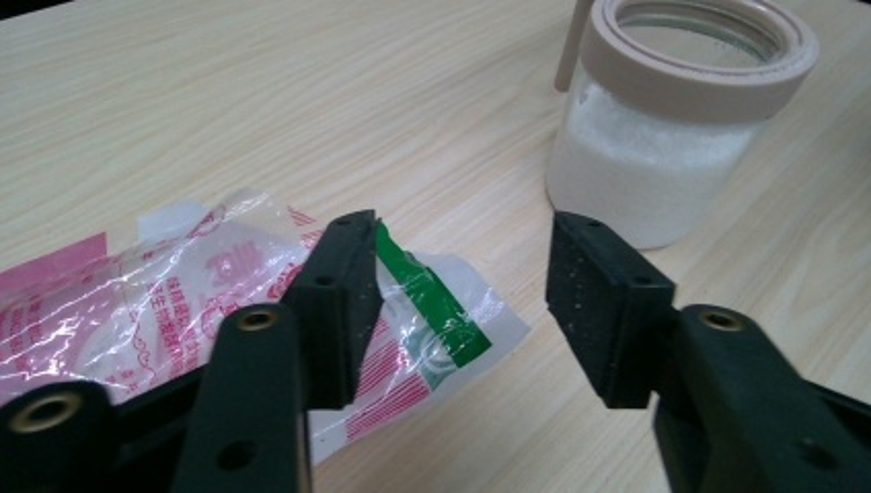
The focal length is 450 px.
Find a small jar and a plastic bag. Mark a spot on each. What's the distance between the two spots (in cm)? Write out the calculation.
Small jar: at (693, 66), depth ≈ 14.7 cm
Plastic bag: at (109, 321), depth ≈ 15.6 cm
Gap across the image ≈ 21.8 cm
Depth gap = 15.6 − 14.7 = 0.9 cm
Total distance = √(gap across the image² + depth gap²) = √(21.8² + 0.9²) = 21.8 cm
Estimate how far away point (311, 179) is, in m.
0.25
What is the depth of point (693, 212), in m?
0.20
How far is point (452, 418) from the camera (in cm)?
17.0
